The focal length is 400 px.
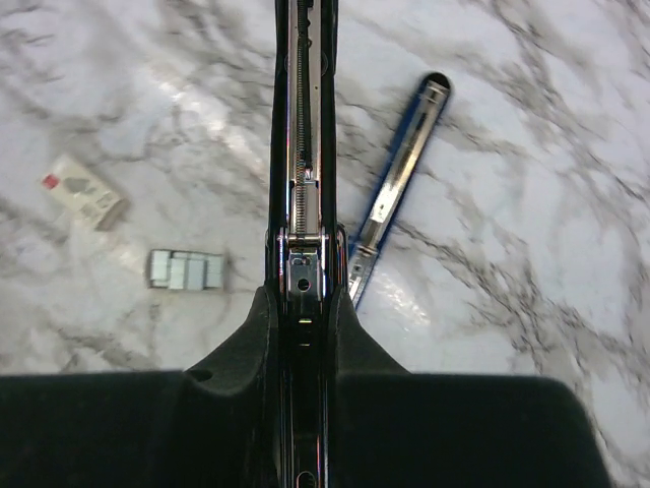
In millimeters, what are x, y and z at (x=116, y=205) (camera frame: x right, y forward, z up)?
(-155, 291, 29)

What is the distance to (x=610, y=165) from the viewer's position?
13.26 inches

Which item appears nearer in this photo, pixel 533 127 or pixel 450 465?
pixel 450 465

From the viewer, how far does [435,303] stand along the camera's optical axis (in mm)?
324

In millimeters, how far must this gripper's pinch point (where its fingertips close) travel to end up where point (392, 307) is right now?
184

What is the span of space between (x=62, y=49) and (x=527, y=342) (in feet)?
1.43

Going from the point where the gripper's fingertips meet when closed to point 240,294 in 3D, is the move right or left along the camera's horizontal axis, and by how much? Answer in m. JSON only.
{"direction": "left", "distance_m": 0.062}

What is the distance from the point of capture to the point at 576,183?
1.096 ft

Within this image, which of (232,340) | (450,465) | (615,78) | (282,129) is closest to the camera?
(450,465)

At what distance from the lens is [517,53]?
0.33 m

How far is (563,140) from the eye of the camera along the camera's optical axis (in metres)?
0.33

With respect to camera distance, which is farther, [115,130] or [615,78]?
[615,78]

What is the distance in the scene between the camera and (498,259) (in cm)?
32.8

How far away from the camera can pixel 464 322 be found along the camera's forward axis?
326mm

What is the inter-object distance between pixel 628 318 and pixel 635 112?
0.581ft

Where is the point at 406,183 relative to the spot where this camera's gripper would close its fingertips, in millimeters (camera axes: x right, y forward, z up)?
(65, 148, 66)

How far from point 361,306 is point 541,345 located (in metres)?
0.16

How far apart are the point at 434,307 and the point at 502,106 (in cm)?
17.6

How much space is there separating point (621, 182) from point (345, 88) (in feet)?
0.81

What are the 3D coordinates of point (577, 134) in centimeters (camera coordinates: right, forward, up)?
(21.2, 33.4, 9.4)

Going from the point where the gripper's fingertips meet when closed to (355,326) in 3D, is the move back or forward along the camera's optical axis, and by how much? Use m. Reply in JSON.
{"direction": "back", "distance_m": 0.044}

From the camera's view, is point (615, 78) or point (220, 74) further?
point (615, 78)

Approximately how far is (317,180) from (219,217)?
0.19 meters

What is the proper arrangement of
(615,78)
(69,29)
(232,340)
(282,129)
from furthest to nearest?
(615,78) → (69,29) → (282,129) → (232,340)

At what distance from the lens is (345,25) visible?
0.32 meters

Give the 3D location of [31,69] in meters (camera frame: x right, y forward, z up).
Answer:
(-0.224, 0.299, 0.134)

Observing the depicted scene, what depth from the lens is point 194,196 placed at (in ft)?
1.01
